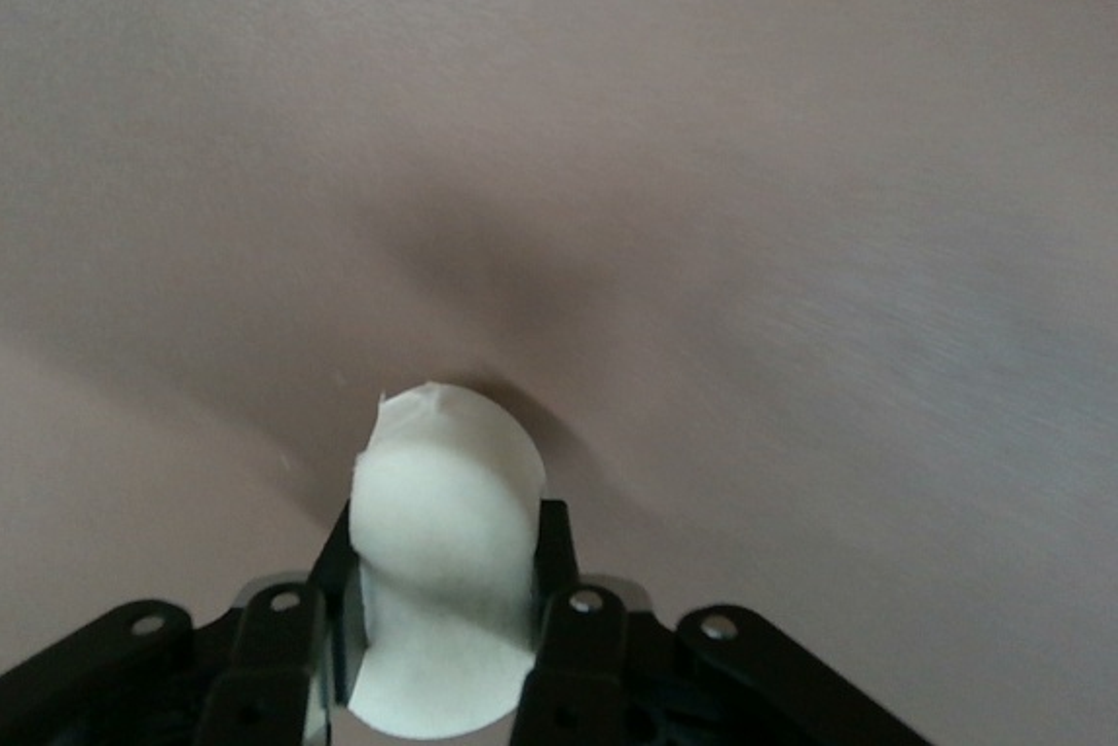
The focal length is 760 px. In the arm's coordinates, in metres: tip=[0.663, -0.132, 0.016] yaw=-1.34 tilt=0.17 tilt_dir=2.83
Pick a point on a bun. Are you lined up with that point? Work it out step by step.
Bun: at (447, 534)
Going straight down, the gripper lands at: (453, 572)
Gap right in the picture: about 0.004 m
Gap up in the picture: about 0.025 m
Picture right, in the arm's axes = (cos(yaw), sin(yaw)) = (cos(-1.34), sin(-1.34)) = (0.229, -0.973)
Picture up, in the arm's axes = (-sin(yaw), cos(yaw)) = (0.973, 0.229)
Move = gap right * picture right + gap up * picture up = 0.004 * (0.229, -0.973) + 0.025 * (0.973, 0.229) = (0.025, 0.002) m
New position = tip + move = (0.663, -0.132) + (0.025, 0.002) = (0.688, -0.130) m
Length of the move = sqrt(0.025^2 + 0.002^2) = 0.025 m
Lined up (within 0.02 m)? 0.025 >= 0.02, so no
